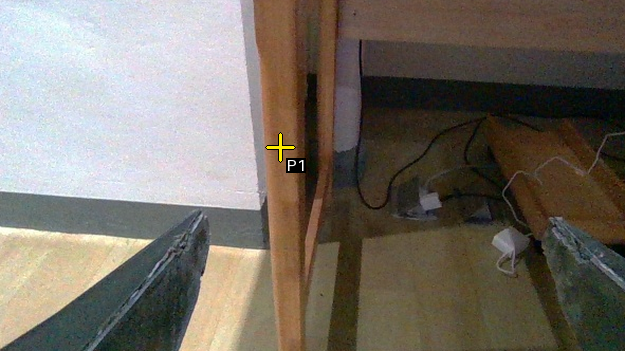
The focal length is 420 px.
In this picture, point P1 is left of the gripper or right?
Left.

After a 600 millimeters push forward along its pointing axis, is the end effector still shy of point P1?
No.

